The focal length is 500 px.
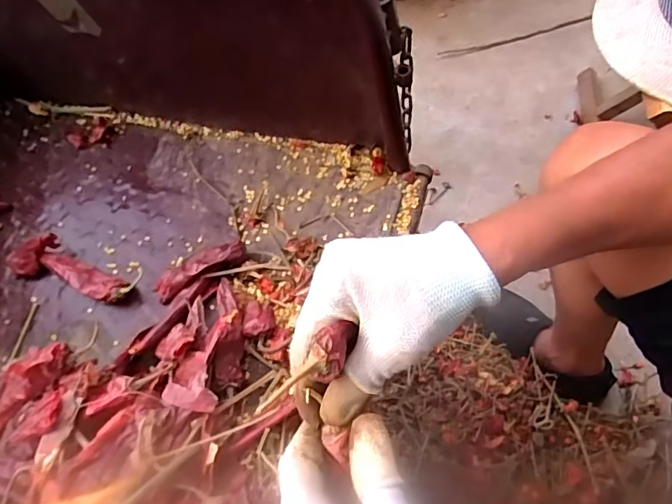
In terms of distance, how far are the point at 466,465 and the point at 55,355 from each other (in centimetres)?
45.1

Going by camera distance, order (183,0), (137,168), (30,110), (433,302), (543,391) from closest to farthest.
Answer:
(433,302) → (183,0) → (137,168) → (30,110) → (543,391)

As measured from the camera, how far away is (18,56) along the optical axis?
516mm

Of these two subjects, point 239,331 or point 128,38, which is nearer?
point 239,331

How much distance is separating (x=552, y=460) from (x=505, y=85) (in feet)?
2.32

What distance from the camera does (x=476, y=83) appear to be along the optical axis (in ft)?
3.27

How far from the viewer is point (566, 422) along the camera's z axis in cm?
64.4

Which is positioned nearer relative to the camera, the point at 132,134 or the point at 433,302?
the point at 433,302

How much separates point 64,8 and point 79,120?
143 millimetres

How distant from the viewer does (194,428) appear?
35.8 cm

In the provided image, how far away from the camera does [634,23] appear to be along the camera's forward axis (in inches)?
24.50

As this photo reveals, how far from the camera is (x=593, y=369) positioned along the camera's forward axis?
63.2cm

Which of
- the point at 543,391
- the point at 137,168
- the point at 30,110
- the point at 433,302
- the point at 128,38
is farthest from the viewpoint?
the point at 543,391

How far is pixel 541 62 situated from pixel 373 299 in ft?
3.04

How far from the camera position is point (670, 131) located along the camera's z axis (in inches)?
11.61

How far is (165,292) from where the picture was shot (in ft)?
1.45

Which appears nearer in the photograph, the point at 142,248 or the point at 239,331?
the point at 239,331

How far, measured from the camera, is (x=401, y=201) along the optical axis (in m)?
0.44

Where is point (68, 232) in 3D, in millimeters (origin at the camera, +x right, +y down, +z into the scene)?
(-240, -18, 498)

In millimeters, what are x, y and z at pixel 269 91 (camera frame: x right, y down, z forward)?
(-53, -136, 441)

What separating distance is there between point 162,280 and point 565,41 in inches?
37.46

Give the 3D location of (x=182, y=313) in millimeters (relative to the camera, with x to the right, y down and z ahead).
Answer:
(-118, 49, 418)

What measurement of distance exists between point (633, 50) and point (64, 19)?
62.5cm
